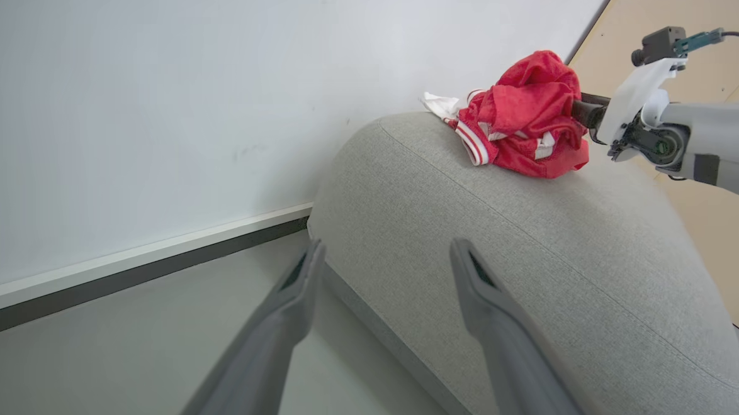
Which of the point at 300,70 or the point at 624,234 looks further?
the point at 300,70

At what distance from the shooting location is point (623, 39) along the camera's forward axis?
3.601ft

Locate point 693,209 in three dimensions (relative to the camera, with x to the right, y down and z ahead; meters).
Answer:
(1.174, 0.006, 1.025)

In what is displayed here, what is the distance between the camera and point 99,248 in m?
0.39

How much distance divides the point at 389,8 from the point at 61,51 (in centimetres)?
41.8

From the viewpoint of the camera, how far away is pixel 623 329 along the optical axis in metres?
0.27

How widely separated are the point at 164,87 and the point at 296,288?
14.04 inches

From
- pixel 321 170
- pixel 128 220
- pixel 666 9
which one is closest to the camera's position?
pixel 128 220

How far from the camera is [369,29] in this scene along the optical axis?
489 millimetres

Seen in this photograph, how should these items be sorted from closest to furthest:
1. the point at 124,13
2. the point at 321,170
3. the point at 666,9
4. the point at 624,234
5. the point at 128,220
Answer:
the point at 124,13 < the point at 624,234 < the point at 128,220 < the point at 321,170 < the point at 666,9

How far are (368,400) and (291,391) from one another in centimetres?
11.6

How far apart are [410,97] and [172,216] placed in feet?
1.70

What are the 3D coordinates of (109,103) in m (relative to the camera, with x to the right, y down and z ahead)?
(-0.260, -0.105, 0.310)

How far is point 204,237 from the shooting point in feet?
1.61

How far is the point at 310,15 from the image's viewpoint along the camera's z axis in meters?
0.41

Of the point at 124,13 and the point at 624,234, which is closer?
the point at 124,13

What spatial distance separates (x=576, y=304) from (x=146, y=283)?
57.5 cm

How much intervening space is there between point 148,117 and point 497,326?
1.340ft

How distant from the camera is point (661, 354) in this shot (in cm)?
26.0

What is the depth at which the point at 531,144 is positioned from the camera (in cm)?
36.4

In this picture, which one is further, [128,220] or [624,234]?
[128,220]

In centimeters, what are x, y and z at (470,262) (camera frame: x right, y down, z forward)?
(3.0, 1.7, 9.1)

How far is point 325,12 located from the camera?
41.9 centimetres
